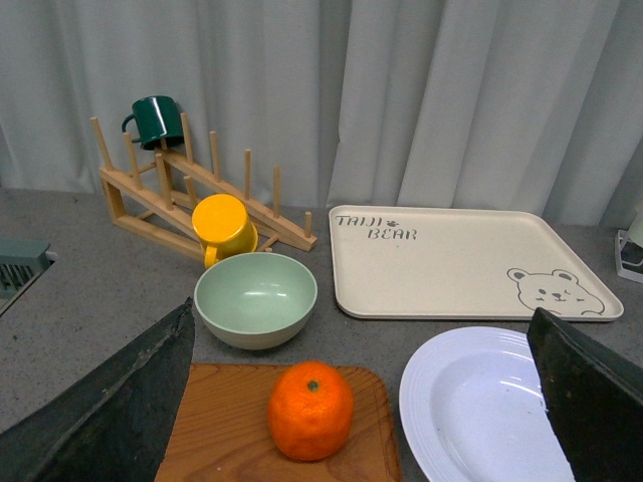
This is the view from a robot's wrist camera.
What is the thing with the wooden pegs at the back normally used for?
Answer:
It is normally used for hanging mugs or cups.
Which of the spot at pixel 82,339 and the spot at pixel 72,63 is at the greater distance from the camera?
Answer:
the spot at pixel 72,63
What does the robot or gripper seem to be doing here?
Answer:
Possibly arranging or moving kitchen items
Estimate the extra distance from the camera to the spot at pixel 84,317 compared with the orange seen at 310,410.
Answer:
17.1 centimetres
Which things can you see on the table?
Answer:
There is a wooden rack with a green mug on it, a yellow mug, a pale green bowl, a cream tray with a bear drawing, an orange fruit, a brown wooden board and a white plate.
Give me the direct distance from the spot at pixel 370,252 to the orange seen at 310,410.
Answer:
34.6 centimetres
Need depth of the spot at pixel 370,252 from the camera.
Answer:
61.9 centimetres
